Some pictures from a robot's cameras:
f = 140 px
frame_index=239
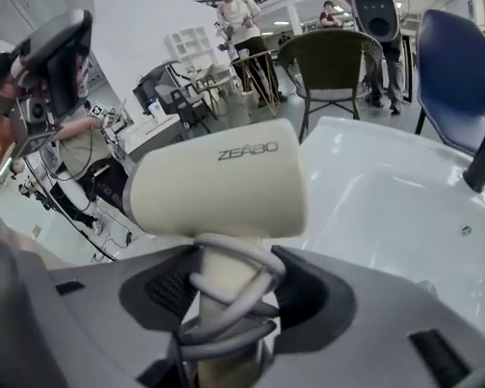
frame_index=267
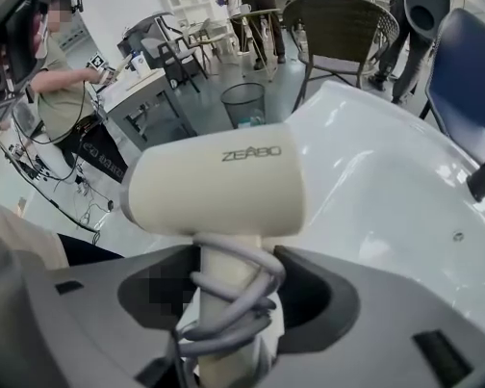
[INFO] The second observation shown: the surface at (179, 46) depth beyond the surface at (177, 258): 111.0 centimeters
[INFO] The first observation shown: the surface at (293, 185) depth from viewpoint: 6.7 centimeters
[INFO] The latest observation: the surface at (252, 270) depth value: 7.9 centimeters
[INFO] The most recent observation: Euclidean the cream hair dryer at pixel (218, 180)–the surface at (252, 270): 5.3 centimeters
